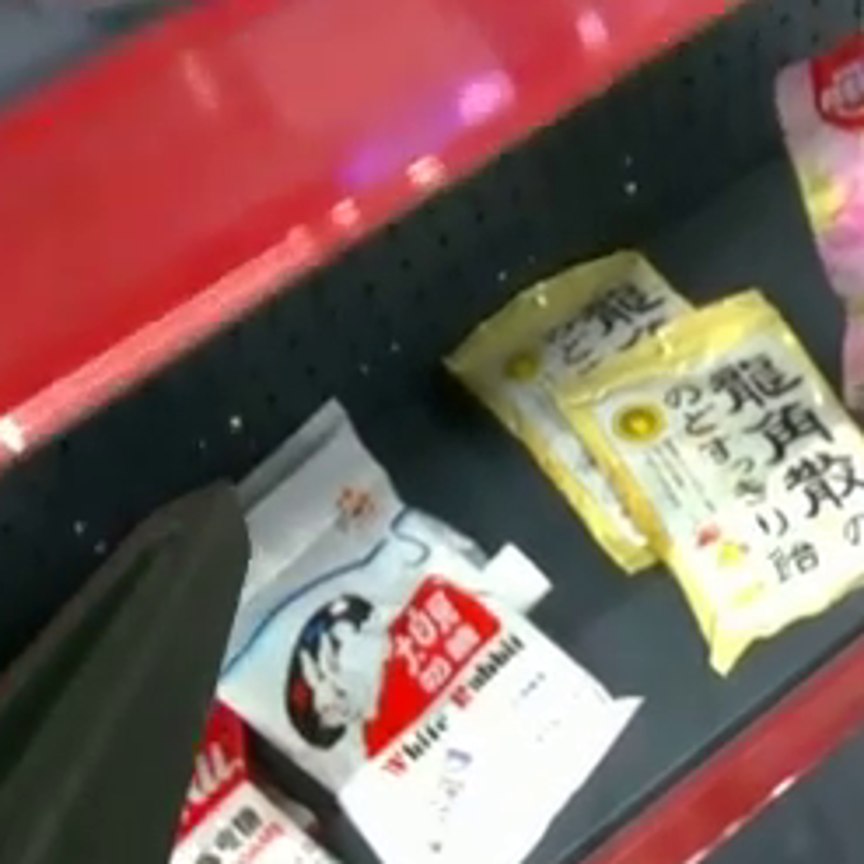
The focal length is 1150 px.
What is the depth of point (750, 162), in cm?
71.5
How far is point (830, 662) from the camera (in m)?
0.555
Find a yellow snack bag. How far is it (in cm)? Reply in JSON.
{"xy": [771, 505], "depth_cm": 57.1}
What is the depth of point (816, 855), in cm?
89.6
